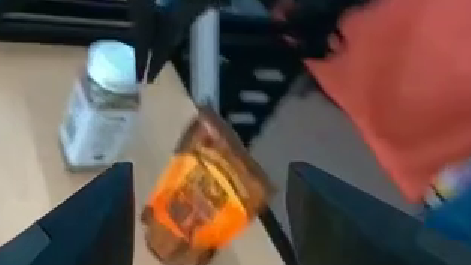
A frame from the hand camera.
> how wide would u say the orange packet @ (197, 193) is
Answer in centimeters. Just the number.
7.1
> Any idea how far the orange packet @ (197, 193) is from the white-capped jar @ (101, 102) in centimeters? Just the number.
9.6
